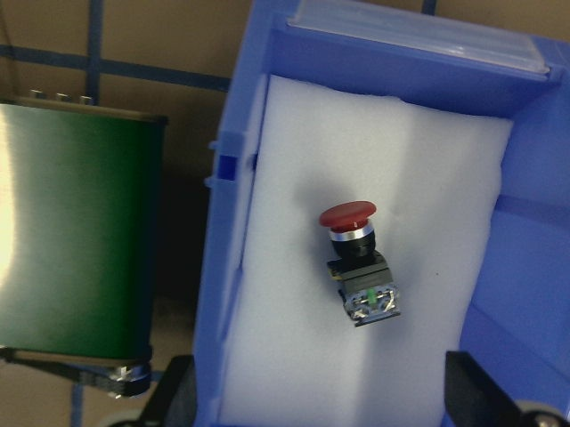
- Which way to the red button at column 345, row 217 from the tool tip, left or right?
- The red button at column 345, row 217? right.
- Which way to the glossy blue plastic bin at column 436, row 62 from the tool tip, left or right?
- The glossy blue plastic bin at column 436, row 62? right.
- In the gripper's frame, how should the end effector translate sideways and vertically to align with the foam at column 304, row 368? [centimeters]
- Move 0.1 centimeters right and 7.4 centimeters down.
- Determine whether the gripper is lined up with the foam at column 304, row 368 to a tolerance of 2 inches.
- no
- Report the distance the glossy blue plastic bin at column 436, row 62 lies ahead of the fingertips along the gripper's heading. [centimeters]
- 10.0 centimeters or so.
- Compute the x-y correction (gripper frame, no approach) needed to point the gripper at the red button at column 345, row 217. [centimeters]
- Move 2.5 centimeters right and 4.4 centimeters up.
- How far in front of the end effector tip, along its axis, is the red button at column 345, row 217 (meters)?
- Looks like 0.106 meters.
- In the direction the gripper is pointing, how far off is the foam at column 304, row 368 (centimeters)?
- Still 14.2 centimeters.
